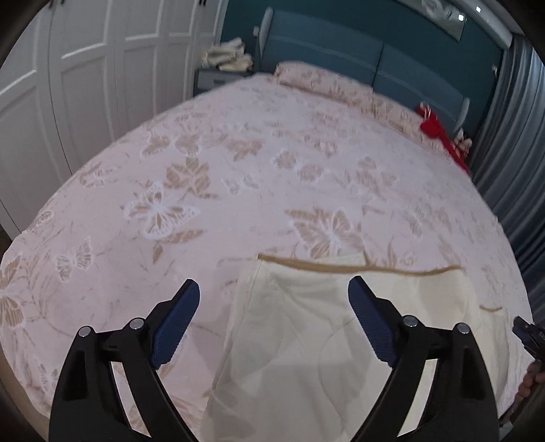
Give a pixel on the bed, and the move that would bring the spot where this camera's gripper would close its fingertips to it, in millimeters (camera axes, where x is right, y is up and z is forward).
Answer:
(238, 176), offset (-64, 119, 254)

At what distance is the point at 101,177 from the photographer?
0.299 m

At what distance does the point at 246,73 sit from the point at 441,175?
59.92 inches

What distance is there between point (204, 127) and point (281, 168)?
248 mm

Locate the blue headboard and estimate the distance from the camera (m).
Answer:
(358, 57), 1.163 m

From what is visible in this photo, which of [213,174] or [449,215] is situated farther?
[449,215]

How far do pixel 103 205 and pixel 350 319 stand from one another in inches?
15.72

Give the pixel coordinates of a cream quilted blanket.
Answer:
(306,333)

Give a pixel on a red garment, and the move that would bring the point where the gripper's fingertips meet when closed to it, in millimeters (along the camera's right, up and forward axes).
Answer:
(439, 132), offset (1215, 681, 931)

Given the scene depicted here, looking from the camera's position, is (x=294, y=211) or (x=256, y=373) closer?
(x=256, y=373)

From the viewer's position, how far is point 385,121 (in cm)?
109.6

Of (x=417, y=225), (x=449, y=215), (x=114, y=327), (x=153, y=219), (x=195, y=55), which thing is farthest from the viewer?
(x=195, y=55)

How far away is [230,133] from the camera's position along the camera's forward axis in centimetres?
49.9

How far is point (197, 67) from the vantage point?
1339 millimetres

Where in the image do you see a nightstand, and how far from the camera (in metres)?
(217,76), 1.363 metres

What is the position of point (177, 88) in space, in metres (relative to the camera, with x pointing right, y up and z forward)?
(-0.729, 1.023, 1.250)

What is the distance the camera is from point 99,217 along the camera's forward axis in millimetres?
245

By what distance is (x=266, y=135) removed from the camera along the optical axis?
0.534m

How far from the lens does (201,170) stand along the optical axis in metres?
0.372

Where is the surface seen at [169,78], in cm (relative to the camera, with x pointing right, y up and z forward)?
(-72.9, 101.8, 109.6)

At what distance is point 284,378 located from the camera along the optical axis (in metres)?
0.172

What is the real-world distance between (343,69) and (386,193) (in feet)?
4.427
